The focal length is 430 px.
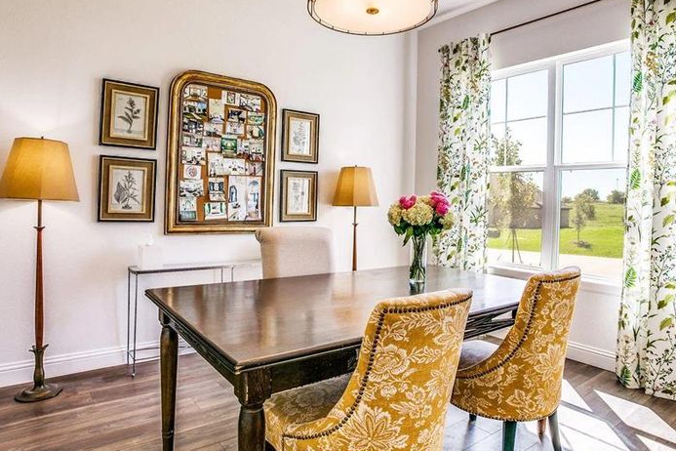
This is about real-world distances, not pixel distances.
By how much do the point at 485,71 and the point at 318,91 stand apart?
1.51 m

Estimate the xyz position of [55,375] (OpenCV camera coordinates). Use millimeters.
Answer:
(-1832, 966, 2891)

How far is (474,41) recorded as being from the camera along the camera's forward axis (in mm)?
3883

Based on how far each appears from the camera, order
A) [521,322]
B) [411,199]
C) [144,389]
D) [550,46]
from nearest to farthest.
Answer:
1. [521,322]
2. [411,199]
3. [144,389]
4. [550,46]

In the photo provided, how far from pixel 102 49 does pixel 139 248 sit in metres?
1.38

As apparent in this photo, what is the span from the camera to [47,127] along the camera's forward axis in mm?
2787

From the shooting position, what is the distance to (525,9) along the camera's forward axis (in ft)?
11.9

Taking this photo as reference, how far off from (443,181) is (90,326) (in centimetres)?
316

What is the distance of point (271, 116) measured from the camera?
362 cm

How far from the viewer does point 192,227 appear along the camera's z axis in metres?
3.31

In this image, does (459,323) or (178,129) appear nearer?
(459,323)

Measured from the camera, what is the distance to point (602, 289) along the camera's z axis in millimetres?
3210

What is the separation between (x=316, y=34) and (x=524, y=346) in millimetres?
3258

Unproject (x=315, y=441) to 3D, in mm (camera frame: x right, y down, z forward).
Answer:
(-63, 618, 1277)

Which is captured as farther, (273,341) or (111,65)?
(111,65)

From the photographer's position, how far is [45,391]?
8.63 ft

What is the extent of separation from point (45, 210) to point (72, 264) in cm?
39

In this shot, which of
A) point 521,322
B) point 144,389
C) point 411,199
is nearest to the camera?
point 521,322

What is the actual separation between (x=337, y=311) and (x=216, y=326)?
468 millimetres

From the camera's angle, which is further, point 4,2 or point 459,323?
point 4,2

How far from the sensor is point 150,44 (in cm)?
309

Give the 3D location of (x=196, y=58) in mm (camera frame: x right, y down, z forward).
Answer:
(-1083, -1286, 3284)

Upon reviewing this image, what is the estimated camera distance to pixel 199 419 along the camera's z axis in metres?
2.38
